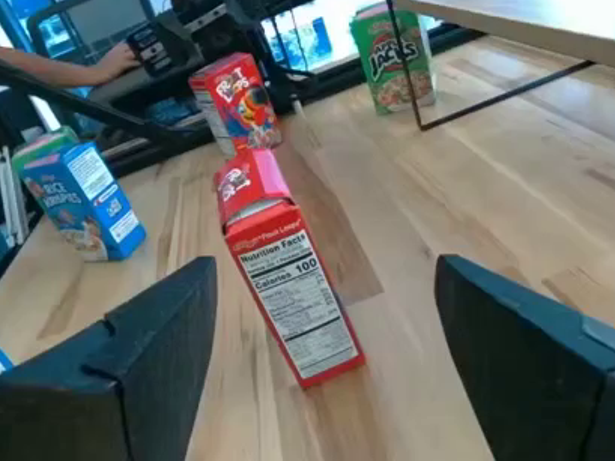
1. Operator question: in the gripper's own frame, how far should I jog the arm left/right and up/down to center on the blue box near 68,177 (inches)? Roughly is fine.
Go 9in to the left and 4in down.
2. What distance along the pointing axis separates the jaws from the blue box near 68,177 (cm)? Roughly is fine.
35cm.
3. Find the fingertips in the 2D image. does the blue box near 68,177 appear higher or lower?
In the 2D image, the blue box near 68,177 appears higher than the fingertips.
